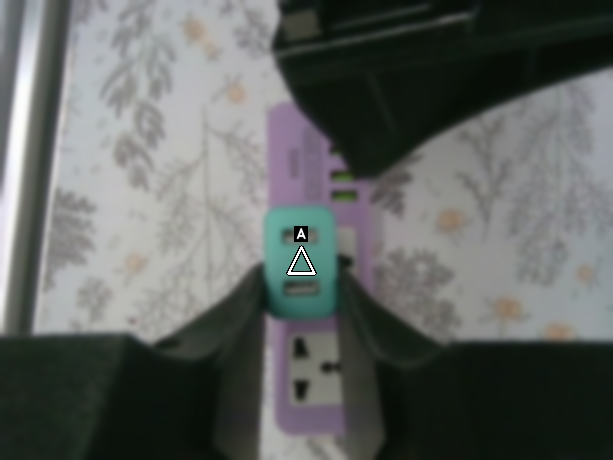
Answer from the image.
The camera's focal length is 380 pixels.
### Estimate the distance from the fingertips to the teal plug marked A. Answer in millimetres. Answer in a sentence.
The teal plug marked A is located 19 millimeters from the end effector's fingertips.

